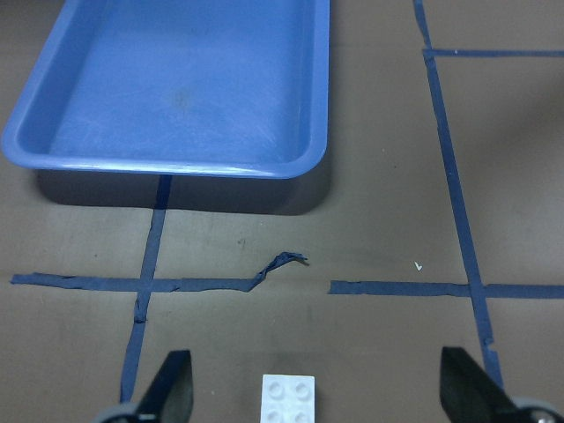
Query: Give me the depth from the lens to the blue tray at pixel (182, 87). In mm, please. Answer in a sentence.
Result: The depth is 391 mm.
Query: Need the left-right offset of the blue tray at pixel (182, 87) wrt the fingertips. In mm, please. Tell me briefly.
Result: From here, 109 mm left.
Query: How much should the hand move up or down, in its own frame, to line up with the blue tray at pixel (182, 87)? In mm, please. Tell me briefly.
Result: Estimate: 149 mm up.
